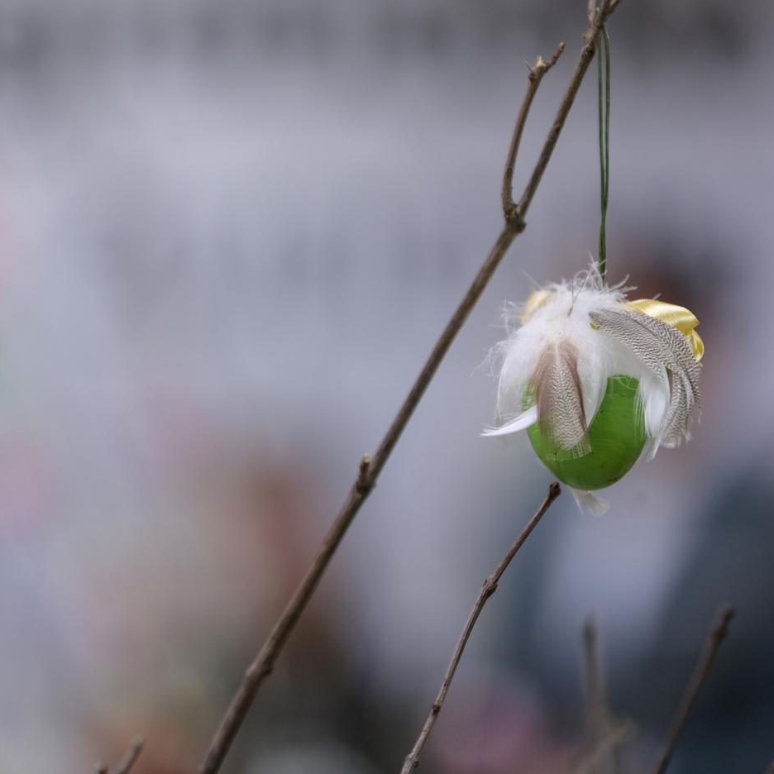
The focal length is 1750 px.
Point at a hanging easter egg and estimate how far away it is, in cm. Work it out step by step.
Pixel: (598, 382)
Endpoints: (561, 481), (633, 302)
Size in pixels = sqrt((633 - 561)^2 + (481 - 302)^2) = 193 px
Physical size ≈ 5.5 cm
Distance = focal length * physical size / size in pixels = 1750 * 5.5 / 193 = 49.9 cm
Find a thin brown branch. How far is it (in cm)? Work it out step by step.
Pixel: (518, 131)
Endpoints: (504, 220), (561, 43)
Size in pixels = sqrt((561 - 504)^2 + (220 - 43)^2) = 186 px
Physical size ≈ 4.9 cm
Distance = focal length * physical size / size in pixels = 1750 * 4.9 / 186 = 46.1 cm
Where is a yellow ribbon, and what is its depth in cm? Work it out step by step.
Pixel: (673, 320)
Endpoints: (628, 300), (704, 341)
Size in pixels = sqrt((704 - 628)^2 + (341 - 300)^2) = 86 px
Physical size ≈ 2.5 cm
Distance = focal length * physical size / size in pixels = 1750 * 2.5 / 86 = 50.9 cm
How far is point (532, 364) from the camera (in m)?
0.497
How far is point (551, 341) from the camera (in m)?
0.498
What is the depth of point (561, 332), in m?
0.498
